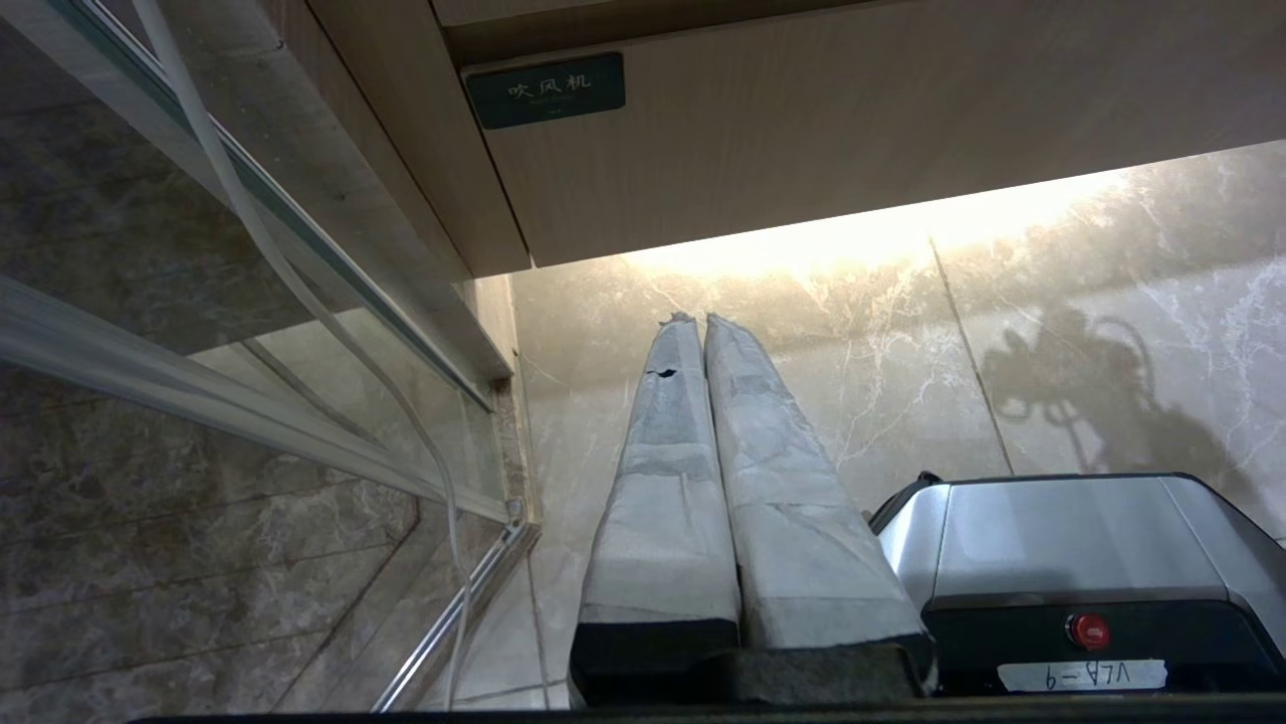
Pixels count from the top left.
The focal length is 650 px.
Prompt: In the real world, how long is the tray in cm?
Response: Not in this picture.

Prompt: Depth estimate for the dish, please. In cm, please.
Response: Not in view.

